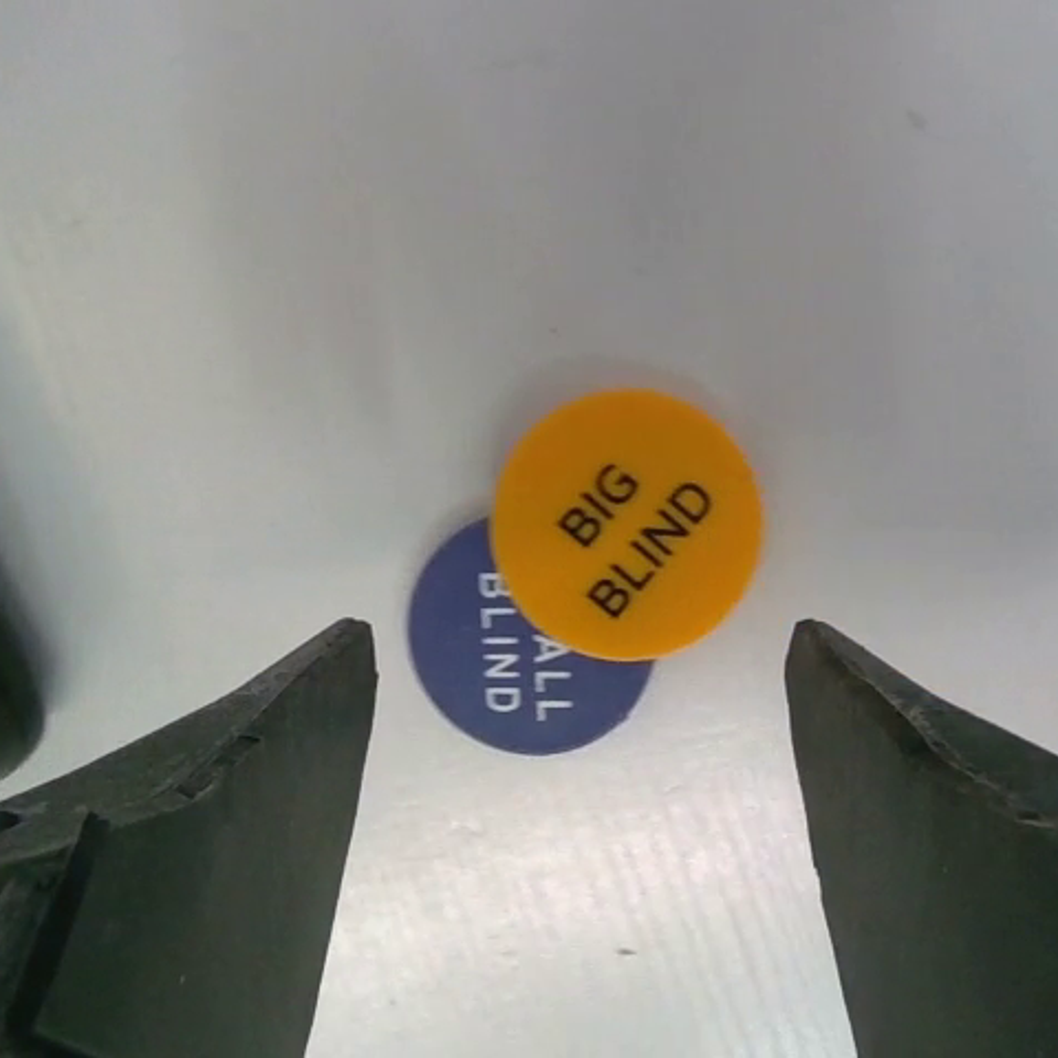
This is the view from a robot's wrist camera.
Would a ruler show the orange token @ (627, 497) as wider than 7.2 centimetres?
(A) Yes (B) No
Answer:
B
Could you estimate how far the blue token @ (523, 693) is from the camera?
(A) 33.1 centimetres (B) 9.8 centimetres (C) 60.8 centimetres (D) 18.0 centimetres
Answer:
D
Find the depth of the orange token @ (627, 497).
(A) 27.1 centimetres (B) 16.8 centimetres
Answer:
B
